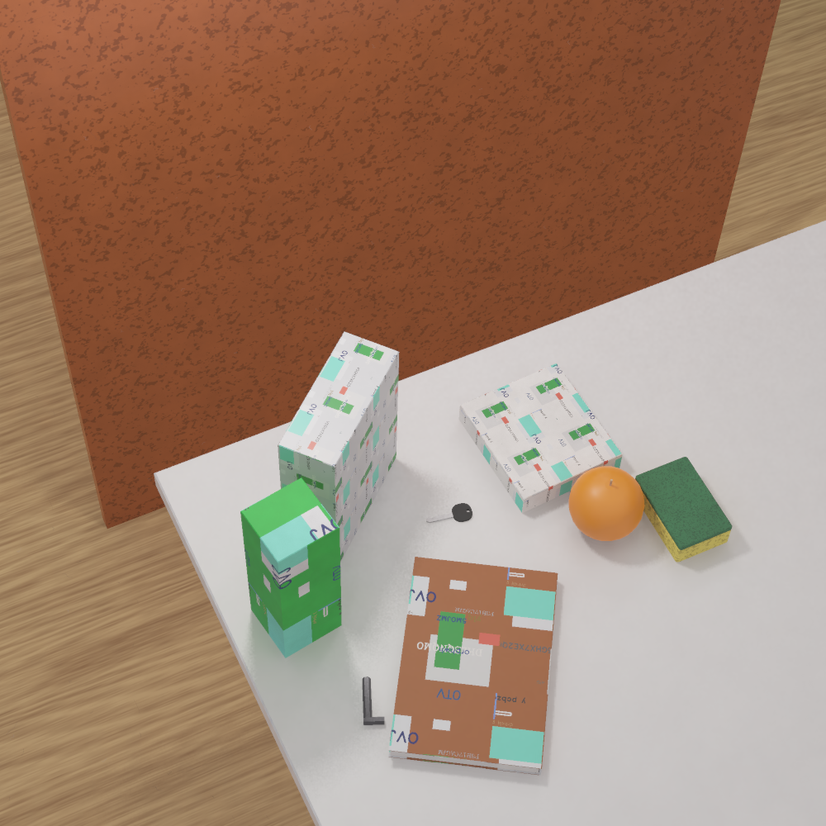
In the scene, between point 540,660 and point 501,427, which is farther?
point 501,427

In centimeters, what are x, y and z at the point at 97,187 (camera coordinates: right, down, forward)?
(-37.1, -26.6, 207.3)

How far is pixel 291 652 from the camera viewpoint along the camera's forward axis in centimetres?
183.5

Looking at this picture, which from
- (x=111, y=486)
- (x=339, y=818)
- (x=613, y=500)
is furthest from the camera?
(x=111, y=486)

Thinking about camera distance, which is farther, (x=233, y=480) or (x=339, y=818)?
(x=233, y=480)

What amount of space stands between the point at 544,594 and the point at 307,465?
1.000 feet

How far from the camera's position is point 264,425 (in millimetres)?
2625

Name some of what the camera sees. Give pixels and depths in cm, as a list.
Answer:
- book (475, 666): 181.8 cm

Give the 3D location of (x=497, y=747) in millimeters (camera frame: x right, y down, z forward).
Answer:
(85, 336, 1768)

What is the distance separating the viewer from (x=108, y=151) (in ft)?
6.68

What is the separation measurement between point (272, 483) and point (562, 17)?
71.7cm

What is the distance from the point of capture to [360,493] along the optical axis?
187.8 centimetres

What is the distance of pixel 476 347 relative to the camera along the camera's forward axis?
272.0 cm

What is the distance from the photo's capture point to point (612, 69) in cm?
233.9

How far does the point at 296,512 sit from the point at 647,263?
47.34 inches

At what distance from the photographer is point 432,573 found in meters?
1.88

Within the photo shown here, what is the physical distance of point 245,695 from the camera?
8.200ft

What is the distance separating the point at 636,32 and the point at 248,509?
95.3cm
